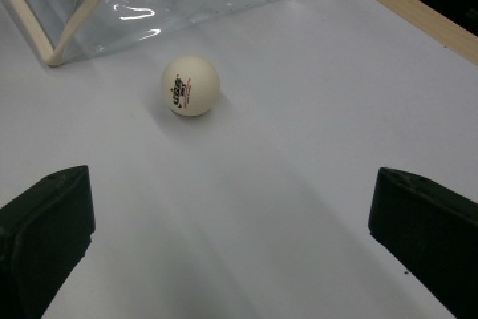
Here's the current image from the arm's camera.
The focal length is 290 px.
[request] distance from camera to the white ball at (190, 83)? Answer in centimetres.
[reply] 17.6
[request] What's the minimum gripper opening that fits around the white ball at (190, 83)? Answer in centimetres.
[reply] 3.7
